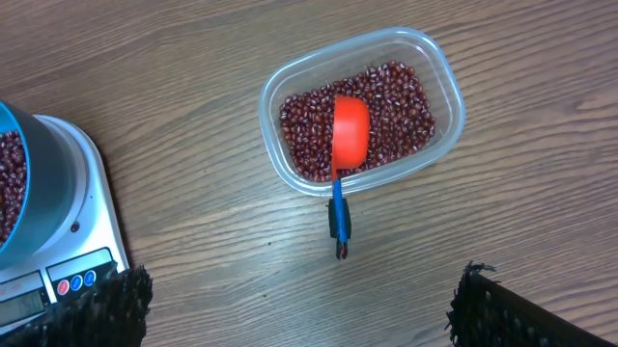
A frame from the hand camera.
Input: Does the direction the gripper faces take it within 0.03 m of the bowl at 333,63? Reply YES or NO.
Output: NO
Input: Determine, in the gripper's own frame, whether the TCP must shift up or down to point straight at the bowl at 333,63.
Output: up
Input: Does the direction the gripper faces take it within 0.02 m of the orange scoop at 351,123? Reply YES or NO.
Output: NO
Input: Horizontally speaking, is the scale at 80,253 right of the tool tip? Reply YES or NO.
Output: NO
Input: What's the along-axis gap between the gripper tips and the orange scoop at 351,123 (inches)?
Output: 7 in
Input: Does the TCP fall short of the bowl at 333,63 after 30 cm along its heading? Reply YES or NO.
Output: NO
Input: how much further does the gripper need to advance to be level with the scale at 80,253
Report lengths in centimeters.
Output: 17 cm
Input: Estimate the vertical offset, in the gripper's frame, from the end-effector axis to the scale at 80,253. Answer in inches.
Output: down: 5 in
